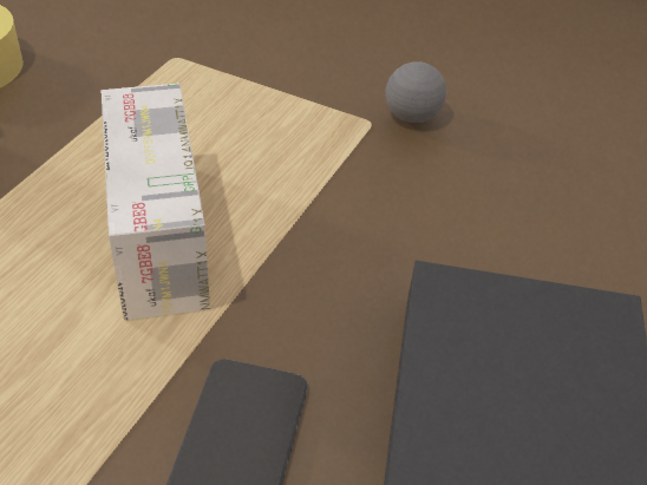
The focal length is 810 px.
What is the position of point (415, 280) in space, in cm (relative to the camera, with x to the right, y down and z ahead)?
(6.4, 2.6, 57.4)

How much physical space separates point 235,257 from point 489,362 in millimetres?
220

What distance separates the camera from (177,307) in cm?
59.2

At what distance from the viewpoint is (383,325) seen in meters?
0.604

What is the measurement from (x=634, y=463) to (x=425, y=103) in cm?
37.9

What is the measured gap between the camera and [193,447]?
512mm

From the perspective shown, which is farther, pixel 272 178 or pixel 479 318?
pixel 272 178

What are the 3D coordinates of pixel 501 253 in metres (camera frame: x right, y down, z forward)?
(0.143, 0.009, 0.665)

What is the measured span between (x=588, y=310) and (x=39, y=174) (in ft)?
1.520

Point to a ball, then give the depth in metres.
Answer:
(416, 92), 0.743 metres

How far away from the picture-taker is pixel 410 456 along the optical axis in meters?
0.475

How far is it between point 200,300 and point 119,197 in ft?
0.317

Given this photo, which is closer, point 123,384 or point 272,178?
point 123,384

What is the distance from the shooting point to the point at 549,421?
1.634 feet

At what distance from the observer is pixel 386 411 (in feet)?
1.806

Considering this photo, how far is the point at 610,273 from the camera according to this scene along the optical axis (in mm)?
656

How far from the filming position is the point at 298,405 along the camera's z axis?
0.539 meters
